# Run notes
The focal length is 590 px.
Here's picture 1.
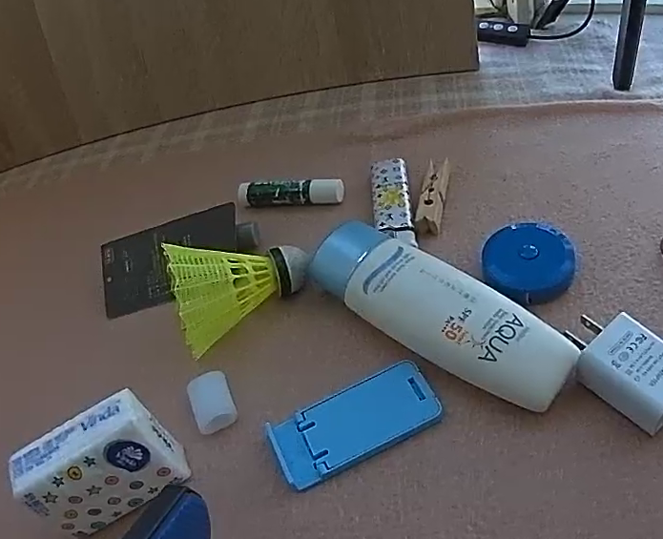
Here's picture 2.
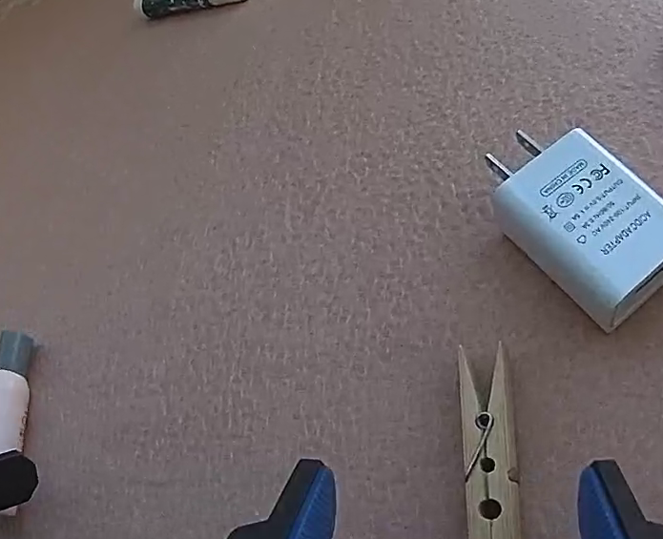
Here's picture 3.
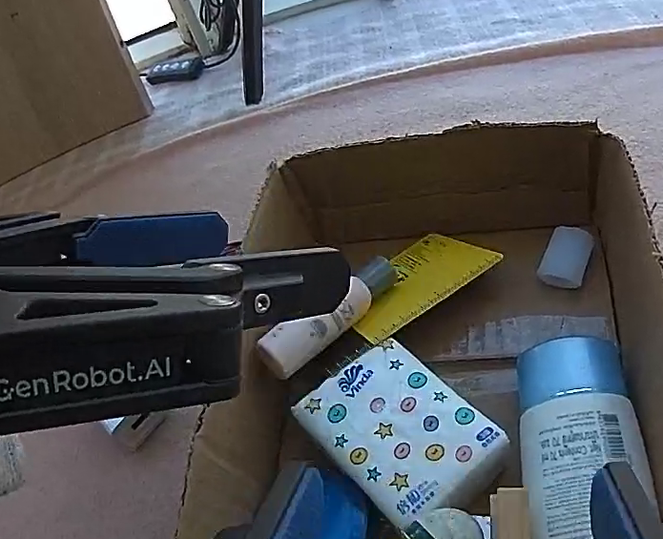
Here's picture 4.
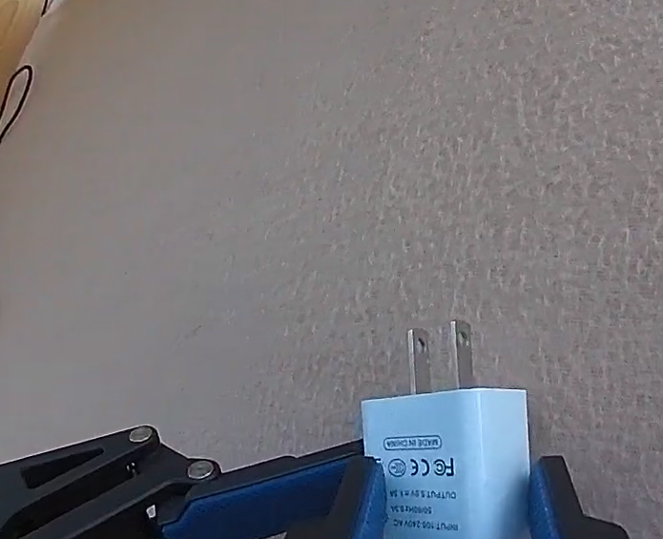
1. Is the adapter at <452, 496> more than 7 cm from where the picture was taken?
yes
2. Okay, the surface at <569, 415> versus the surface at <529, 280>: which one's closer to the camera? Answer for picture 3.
the surface at <569, 415>
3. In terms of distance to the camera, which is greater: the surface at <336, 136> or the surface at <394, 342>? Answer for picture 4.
the surface at <336, 136>
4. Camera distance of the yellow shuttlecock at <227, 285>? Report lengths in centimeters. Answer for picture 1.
approximately 30.2 cm
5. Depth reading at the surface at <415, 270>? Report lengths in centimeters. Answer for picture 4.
approximately 16.3 cm
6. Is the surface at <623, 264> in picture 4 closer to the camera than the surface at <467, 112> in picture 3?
yes
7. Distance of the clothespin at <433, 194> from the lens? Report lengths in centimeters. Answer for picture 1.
approximately 34.5 cm
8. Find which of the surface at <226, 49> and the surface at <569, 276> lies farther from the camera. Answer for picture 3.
the surface at <226, 49>
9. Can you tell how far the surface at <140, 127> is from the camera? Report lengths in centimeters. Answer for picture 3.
approximately 52.2 cm
